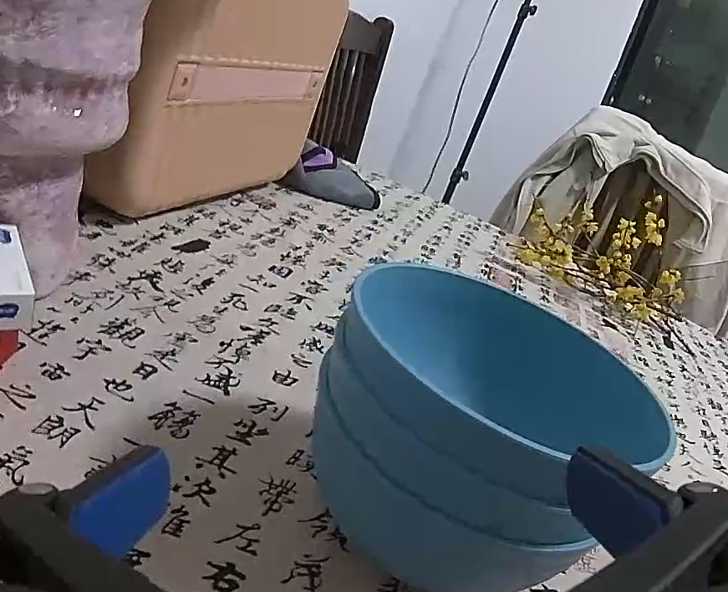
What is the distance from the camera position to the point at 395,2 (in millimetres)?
1391

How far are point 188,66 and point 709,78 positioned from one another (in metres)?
2.200

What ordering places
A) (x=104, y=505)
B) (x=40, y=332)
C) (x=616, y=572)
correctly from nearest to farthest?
(x=616, y=572) < (x=104, y=505) < (x=40, y=332)

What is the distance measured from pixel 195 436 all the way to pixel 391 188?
63.7cm

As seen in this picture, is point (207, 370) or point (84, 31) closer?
point (84, 31)

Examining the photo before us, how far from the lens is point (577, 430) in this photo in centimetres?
30.3

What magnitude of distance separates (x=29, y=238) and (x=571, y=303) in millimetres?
604

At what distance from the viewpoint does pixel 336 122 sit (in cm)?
126.9

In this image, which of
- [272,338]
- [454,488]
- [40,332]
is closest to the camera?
[454,488]

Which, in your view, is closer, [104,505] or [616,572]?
[616,572]

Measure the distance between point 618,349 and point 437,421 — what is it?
513 millimetres

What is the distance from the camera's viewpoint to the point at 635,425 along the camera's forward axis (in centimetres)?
27.5

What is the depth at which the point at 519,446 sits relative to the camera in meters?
0.186

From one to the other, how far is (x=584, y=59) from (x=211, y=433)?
199.5 centimetres

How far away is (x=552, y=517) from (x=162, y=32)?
1.283 feet

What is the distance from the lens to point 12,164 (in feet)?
0.968

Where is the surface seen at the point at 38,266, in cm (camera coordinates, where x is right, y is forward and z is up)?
(-19.3, 33.6, 1.8)

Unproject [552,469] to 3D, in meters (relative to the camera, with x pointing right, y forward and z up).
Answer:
(0.060, 0.187, -0.055)

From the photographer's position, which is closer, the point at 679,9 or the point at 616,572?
the point at 616,572

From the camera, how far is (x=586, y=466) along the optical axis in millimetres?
125

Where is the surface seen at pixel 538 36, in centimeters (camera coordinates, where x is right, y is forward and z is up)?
(56.5, 185.2, 84.3)

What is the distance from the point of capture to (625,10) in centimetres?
185.5

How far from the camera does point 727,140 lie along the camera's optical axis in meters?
2.028
